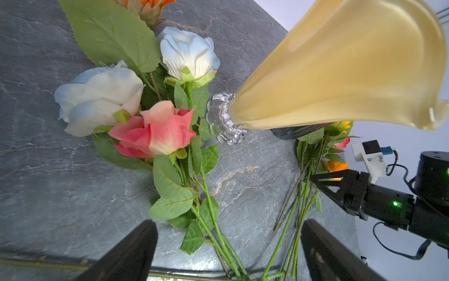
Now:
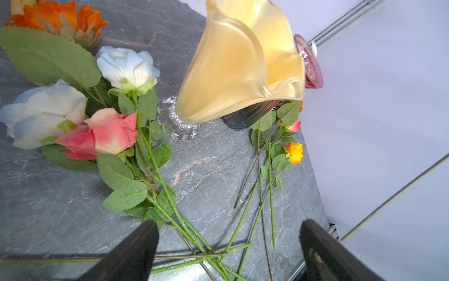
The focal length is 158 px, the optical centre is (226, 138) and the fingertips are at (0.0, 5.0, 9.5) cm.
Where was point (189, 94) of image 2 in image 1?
[260, 94]
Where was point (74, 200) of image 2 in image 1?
[117, 199]
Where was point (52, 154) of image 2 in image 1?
[102, 145]
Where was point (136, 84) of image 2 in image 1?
[195, 75]
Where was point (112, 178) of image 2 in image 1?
[163, 183]
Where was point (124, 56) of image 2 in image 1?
[189, 41]
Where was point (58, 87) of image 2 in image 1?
[119, 69]
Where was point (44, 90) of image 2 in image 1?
[105, 72]
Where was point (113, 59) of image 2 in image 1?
[176, 43]
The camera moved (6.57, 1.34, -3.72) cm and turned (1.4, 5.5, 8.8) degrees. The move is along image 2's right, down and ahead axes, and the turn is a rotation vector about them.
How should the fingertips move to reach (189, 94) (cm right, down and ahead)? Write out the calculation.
Match in image 1: (260, 94)
Lens distortion: small
With the camera's turn undone = (260, 94) rotated by (-1.4, -5.5, -8.8) degrees = (238, 95)
Parallax in x = 238 − 189 = 49 px
Pixels from centre = 238 − 226 = 12 px
Depth = (focal length × move right − pixels from centre × move ahead) ÷ parallax = (158 × 6.57 − 12 × (-3.72)) ÷ 49 = (1038.06 − (-44.64)) ÷ 49 = 1082.7 ÷ 49 = 22.1 cm
Right of the camera ≈ -5.1 cm
Down from the camera ≈ -5.8 cm
Offset = (right, down, depth) − fingertips = (-5.1, -5.8, 22.1) − (0.0, 5.0, 9.5) = (-5.1, -10.8, 12.6) cm
Between the fingers? no
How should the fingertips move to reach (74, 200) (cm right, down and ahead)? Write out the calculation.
Match in image 1: (117, 199)
Lens distortion: small
With the camera's turn undone = (117, 199) rotated by (-1.4, -5.5, -8.8) degrees = (104, 227)
Parallax in x = 104 − 74 = 30 px
Pixels from centre = 104 − 226 = -122 px
Depth = (focal length × move right − pixels from centre × move ahead) ÷ parallax = (158 × 6.57 − (-122) × (-3.72)) ÷ 30 = (1038.06 − 453.84) ÷ 30 = 584.22 ÷ 30 = 19.5 cm
Right of the camera ≈ -18.8 cm
Down from the camera ≈ 7.1 cm
Offset = (right, down, depth) − fingertips = (-18.8, 7.1, 19.5) − (0.0, 5.0, 9.5) = (-18.8, 2.1, 10.0) cm
Between the fingers? no
